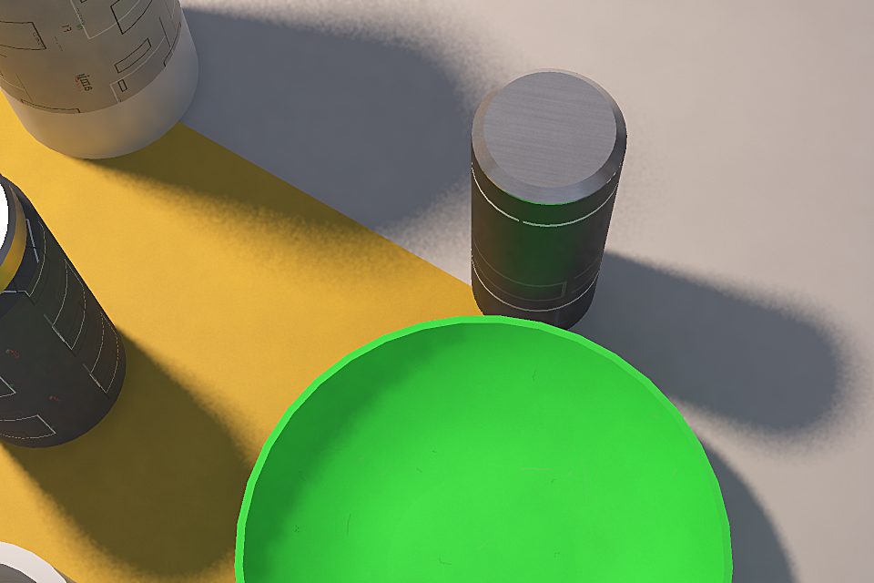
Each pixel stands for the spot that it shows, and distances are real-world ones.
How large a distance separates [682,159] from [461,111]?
103 mm

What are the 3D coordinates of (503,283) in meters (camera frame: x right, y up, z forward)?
(0.026, 0.003, 0.512)

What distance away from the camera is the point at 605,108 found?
0.45 m

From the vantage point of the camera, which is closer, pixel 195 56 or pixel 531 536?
pixel 531 536

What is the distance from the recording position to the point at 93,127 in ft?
1.89

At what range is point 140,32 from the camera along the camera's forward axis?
0.54m

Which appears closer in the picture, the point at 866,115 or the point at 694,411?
the point at 694,411

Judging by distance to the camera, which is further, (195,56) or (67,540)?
(195,56)

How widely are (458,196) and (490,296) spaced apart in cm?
7.2

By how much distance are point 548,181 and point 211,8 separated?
0.26 m

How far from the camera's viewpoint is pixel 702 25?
2.039 ft

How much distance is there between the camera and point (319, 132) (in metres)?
0.60

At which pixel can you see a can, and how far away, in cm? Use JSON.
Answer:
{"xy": [543, 194], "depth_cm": 43.9}

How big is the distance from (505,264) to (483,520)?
106mm

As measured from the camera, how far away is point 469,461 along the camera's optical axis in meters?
0.54

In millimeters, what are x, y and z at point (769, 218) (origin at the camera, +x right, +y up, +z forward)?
(147, 32, 581)

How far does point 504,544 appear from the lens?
1.712ft

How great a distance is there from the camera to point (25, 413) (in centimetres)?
50.1
